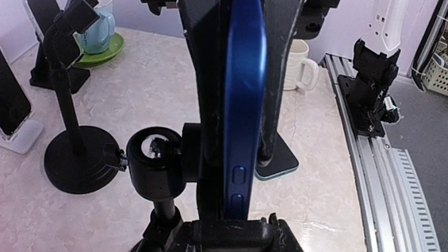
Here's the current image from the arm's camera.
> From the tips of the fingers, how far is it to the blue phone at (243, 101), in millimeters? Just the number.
60
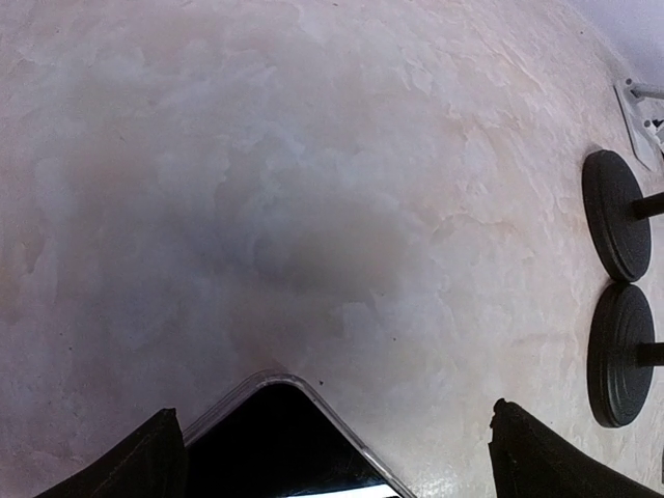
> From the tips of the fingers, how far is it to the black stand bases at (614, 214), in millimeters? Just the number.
255
